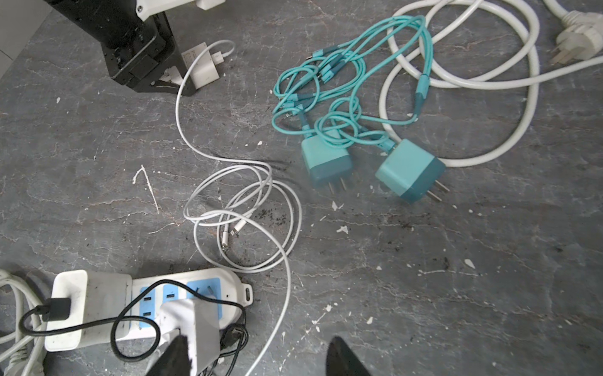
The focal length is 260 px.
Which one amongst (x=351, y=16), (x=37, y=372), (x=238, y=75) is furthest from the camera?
(x=351, y=16)

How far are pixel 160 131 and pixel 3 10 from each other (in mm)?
444

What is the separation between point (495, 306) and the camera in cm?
24.8

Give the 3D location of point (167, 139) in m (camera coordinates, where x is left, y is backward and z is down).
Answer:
(0.175, -0.315, -0.059)

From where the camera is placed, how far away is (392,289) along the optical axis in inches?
9.96

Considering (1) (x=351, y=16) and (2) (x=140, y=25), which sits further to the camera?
(1) (x=351, y=16)

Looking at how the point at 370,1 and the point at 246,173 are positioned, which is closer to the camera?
the point at 246,173

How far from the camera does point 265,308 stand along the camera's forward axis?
0.248 m

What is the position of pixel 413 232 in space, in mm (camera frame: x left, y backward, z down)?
(-104, -270, 41)

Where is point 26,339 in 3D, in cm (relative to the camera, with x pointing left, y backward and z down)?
(28.3, -21.7, 14.7)

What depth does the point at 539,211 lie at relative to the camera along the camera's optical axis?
0.904ft

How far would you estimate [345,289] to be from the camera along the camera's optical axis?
25.3 centimetres

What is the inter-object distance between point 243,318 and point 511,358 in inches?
8.67

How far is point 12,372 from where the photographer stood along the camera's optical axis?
196 mm

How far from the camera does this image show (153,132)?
31.9cm

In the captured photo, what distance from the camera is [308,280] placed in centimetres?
25.6

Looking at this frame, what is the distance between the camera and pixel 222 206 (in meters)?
0.284

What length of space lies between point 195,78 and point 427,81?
27.2cm

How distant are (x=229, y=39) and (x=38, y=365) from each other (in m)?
0.424

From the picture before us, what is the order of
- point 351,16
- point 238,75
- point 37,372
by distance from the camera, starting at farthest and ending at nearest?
1. point 351,16
2. point 238,75
3. point 37,372

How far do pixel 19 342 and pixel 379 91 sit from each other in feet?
1.525

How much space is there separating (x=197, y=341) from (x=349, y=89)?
0.290 meters

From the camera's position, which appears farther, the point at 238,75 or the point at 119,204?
the point at 238,75
